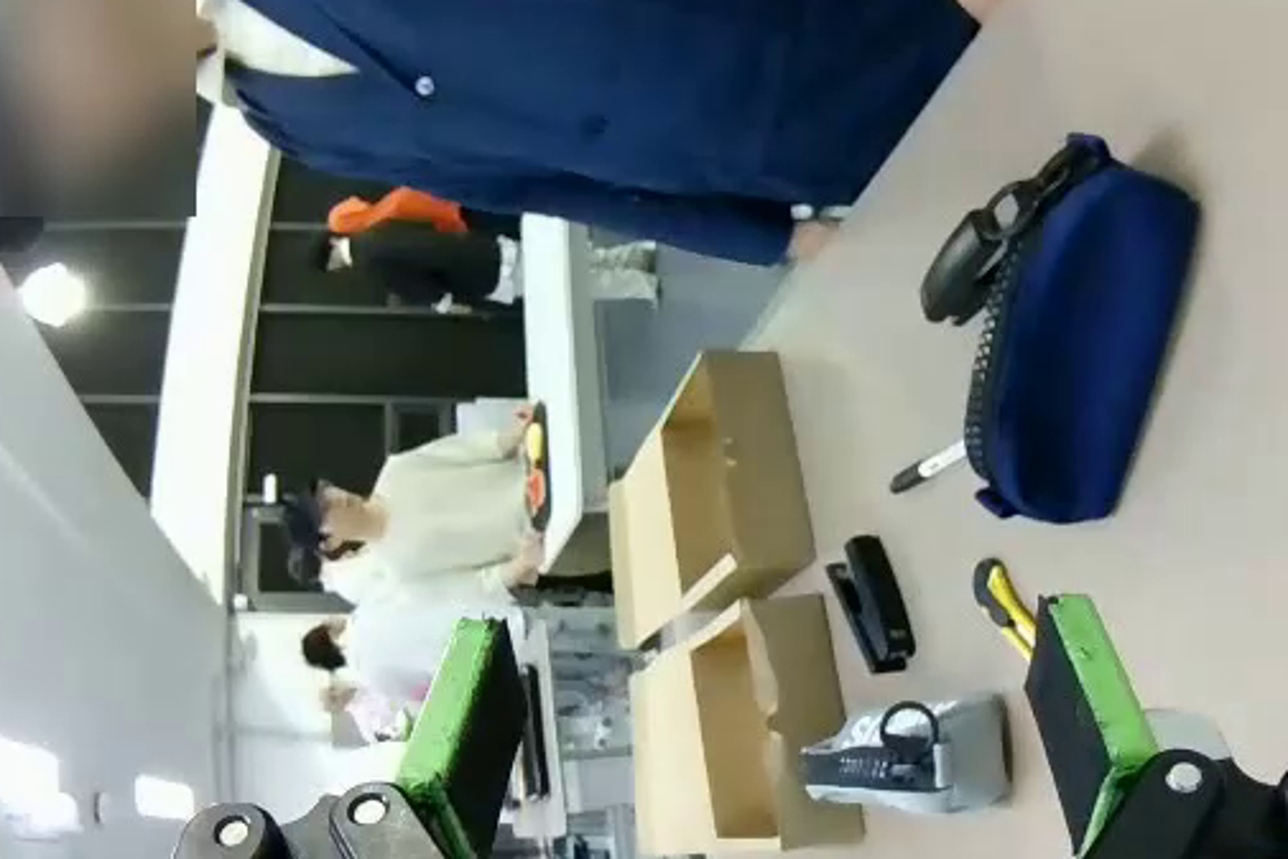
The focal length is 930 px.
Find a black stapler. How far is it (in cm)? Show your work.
Pixel: (865, 584)
Endpoints: (847, 541), (899, 669)
Span in pixels = √((899 - 847)² + (669 - 541)²) = 138 px
Actual span ≈ 11.9 cm
Depth = focal length · actual span / span in pixels = 930 · 11.9 / 138 = 80.2 cm
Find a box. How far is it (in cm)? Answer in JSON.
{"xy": [730, 704], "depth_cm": 99.6}
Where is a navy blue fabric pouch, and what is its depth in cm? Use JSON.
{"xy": [1092, 235], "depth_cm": 45.7}
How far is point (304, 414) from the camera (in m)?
6.299
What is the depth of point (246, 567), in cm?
565.4
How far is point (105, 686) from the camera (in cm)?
304.3
